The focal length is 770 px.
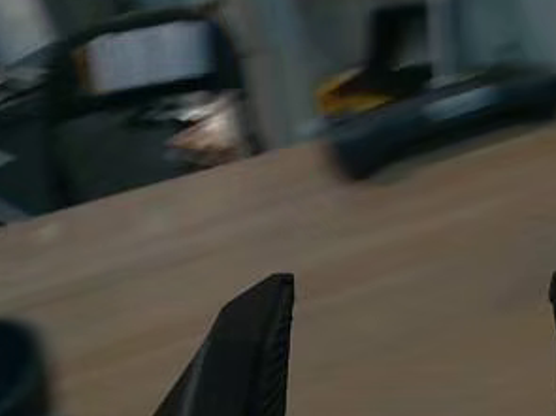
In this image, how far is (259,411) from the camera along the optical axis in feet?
0.26

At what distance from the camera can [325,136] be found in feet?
2.14

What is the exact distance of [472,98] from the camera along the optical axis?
0.66 m

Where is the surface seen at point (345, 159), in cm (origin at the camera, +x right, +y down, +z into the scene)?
(5.8, -4.1, 64.5)

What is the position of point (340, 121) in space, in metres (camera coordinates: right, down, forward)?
(0.055, -0.076, 0.670)

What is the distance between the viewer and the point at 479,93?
65.9 cm

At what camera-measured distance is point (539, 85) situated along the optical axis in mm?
660

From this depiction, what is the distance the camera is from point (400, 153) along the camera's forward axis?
0.65m

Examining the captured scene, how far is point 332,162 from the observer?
0.73m

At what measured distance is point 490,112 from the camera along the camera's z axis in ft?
2.15

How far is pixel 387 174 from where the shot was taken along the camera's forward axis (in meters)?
0.69
